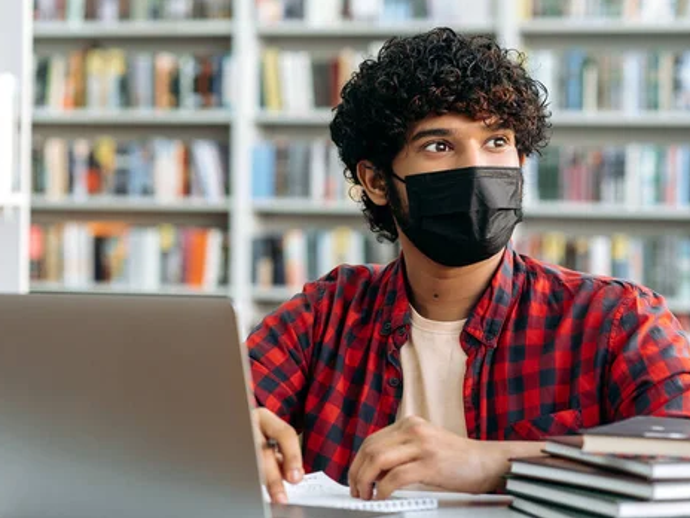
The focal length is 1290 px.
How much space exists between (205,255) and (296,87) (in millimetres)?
759

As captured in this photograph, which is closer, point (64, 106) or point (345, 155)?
point (345, 155)

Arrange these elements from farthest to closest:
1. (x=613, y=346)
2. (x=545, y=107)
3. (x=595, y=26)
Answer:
(x=595, y=26), (x=545, y=107), (x=613, y=346)

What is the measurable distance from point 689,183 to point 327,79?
1432 millimetres

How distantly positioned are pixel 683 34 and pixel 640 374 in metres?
3.68

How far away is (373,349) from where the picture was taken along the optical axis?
186 cm

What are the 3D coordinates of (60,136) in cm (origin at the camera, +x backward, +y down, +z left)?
(-554, -53, 122)

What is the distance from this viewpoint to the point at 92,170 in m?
5.26

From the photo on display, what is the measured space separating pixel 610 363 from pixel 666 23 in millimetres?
3375

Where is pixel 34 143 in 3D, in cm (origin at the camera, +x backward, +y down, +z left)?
(-544, -48, 130)

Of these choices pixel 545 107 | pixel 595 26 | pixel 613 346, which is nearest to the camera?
pixel 613 346

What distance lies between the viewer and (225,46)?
5.37 meters

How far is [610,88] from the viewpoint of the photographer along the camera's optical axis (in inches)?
191

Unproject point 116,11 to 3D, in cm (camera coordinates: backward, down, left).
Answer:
(-521, -100, 92)

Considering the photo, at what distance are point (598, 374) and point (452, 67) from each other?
1.56 ft

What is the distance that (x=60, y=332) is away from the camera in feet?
3.89

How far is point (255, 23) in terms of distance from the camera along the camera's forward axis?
5.10 m

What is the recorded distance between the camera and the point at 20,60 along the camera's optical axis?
2638 millimetres

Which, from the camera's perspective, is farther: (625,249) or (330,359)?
(625,249)

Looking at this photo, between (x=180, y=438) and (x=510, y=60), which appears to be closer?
(x=180, y=438)

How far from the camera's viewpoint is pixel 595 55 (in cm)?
491

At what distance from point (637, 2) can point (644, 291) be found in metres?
3.34

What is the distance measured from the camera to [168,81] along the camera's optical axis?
5.15 metres
